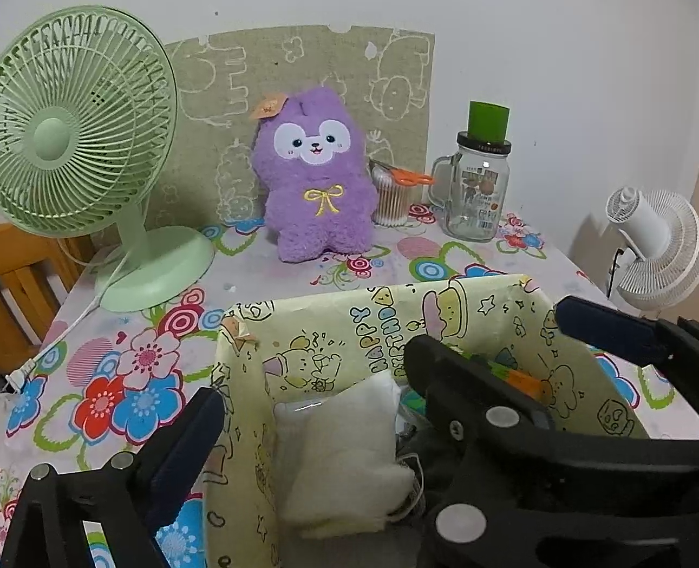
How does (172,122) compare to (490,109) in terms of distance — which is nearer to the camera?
(172,122)

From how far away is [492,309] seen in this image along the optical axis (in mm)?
205

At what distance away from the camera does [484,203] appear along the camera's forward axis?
38.8 centimetres

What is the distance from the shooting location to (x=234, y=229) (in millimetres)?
452

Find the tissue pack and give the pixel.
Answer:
[516,379]

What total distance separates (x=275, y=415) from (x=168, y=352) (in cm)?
13.1

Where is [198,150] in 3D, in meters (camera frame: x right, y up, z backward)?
(-0.209, 0.188, -0.404)

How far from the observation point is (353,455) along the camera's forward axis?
13.3 centimetres

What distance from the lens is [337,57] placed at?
1.226 ft

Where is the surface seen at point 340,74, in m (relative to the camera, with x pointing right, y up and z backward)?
(-0.012, 0.286, -0.389)

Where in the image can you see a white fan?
(657, 245)

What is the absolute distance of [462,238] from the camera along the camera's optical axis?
0.427m

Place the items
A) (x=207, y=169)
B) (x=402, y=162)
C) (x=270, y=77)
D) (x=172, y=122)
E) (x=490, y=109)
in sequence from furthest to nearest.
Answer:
(x=402, y=162), (x=207, y=169), (x=270, y=77), (x=490, y=109), (x=172, y=122)

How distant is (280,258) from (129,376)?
8.52 inches

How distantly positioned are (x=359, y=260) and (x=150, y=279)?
0.798 ft

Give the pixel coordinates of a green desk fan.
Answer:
(70, 136)

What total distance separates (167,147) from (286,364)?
21.3 centimetres

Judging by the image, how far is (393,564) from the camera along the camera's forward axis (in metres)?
0.137

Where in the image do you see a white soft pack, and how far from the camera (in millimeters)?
(342,455), 135 millimeters

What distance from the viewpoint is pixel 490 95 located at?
442 millimetres

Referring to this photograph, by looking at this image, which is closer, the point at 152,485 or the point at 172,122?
the point at 152,485

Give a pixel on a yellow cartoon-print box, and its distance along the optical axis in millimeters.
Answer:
(348, 309), 183 millimeters

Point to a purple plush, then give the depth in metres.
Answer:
(315,179), 0.352 metres
